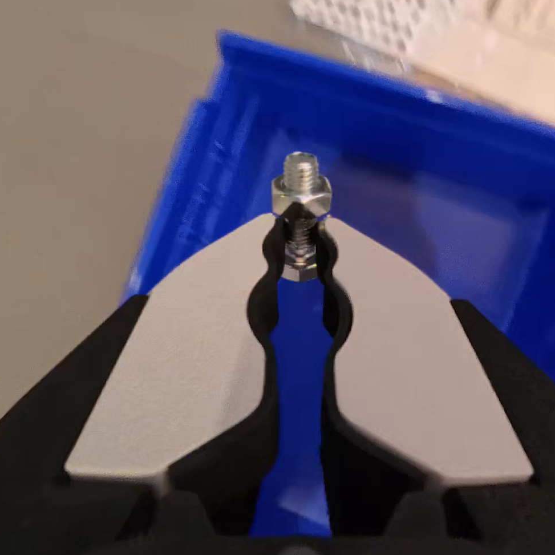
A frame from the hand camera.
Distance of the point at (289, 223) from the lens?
Somewhere near 5.0 in.
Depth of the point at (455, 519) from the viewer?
About 2.4 in from the camera.
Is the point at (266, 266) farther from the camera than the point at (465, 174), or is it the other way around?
The point at (465, 174).
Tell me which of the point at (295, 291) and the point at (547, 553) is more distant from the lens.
It would be the point at (295, 291).
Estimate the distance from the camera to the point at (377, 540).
It's about 2.1 in away.
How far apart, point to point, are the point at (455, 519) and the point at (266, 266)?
approx 2.4 in
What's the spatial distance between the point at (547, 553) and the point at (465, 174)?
Best guess: 9.6 in.
